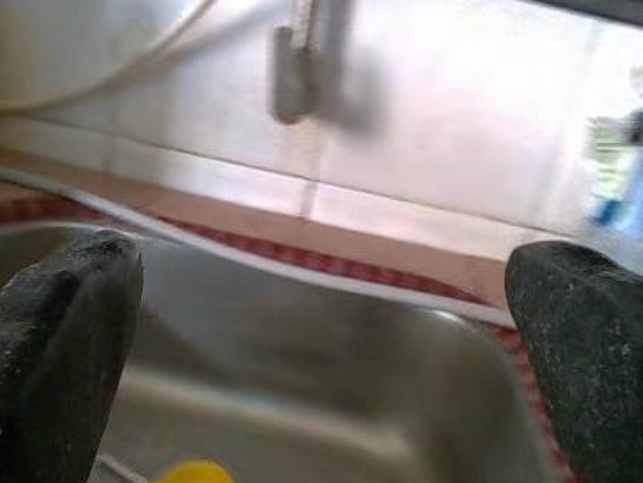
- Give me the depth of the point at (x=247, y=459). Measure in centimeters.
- ~44.2 cm
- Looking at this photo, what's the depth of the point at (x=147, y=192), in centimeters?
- ~49.0 cm
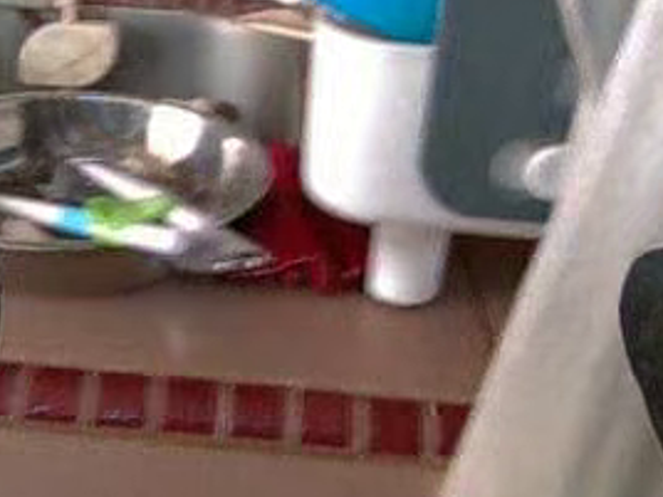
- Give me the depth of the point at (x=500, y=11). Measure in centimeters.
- ~23.8 cm
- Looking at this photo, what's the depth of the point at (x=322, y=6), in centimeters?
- ~34.3 cm
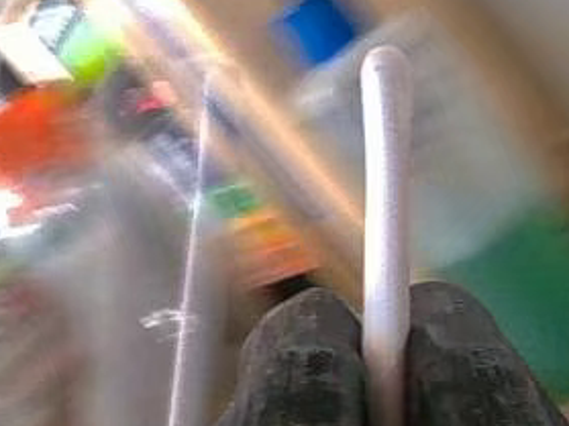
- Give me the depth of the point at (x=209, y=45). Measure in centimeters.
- ~33.9 cm
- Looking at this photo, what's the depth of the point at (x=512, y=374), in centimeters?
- ~7.0 cm
